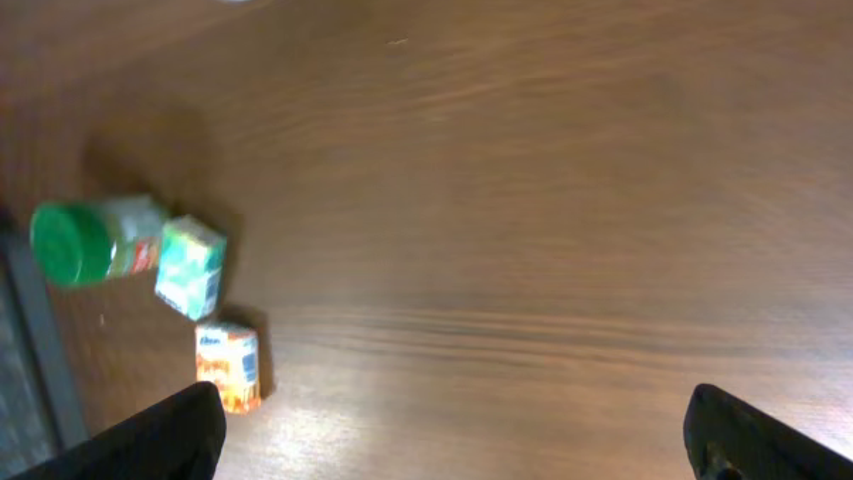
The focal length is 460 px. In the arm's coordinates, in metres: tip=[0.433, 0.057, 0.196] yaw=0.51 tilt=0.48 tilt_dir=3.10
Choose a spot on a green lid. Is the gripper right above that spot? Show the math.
Green lid: pixel (71, 240)
Spot straight below the gripper: (585, 243)
Error right in the picture ≈ -0.374 m
Error up in the picture ≈ -0.013 m
Picture right, in the arm's axes = (cos(yaw), sin(yaw)) = (cos(0.51), sin(0.51)) = (0.873, 0.488)
Picture up, in the arm's axes = (-sin(yaw), cos(yaw)) = (-0.488, 0.873)
Move = error right · picture right + error up · picture up = -0.374 · (0.873, 0.488) + (-0.013) · (-0.488, 0.873) = (-0.320, -0.194) m
Target = tip + move = (0.433, 0.057) + (-0.320, -0.194) = (0.113, -0.137) m
Distance to move = √((-0.320)² + (-0.194)²) = 0.374 m
Lined up (within 0.02 m)? 0.374 ≥ 0.02, so no
